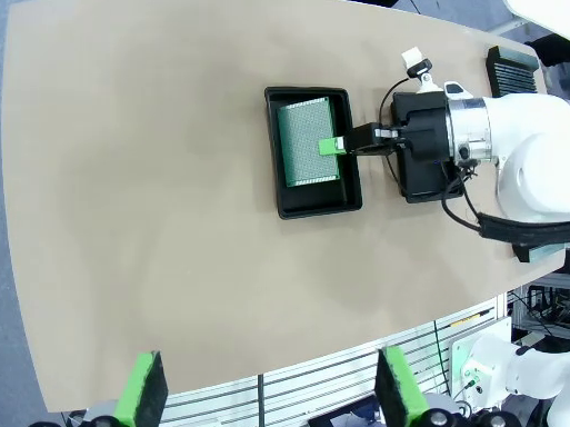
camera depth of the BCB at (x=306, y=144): 572 mm
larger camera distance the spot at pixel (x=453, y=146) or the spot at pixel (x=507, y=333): The spot at pixel (x=507, y=333)
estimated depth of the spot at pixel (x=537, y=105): 418 mm
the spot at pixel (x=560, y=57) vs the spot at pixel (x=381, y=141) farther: The spot at pixel (x=560, y=57)
